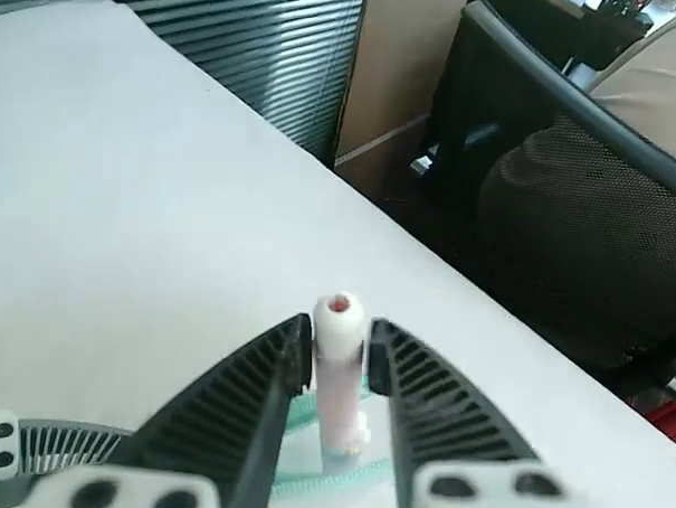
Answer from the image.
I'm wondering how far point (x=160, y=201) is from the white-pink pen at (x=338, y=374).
15 in
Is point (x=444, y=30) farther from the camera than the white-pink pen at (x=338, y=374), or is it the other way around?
point (x=444, y=30)
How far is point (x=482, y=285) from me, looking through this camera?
30 in
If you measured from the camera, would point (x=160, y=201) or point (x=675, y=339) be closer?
point (x=160, y=201)
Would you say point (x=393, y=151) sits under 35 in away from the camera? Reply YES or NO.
NO
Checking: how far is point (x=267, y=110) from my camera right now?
43 in
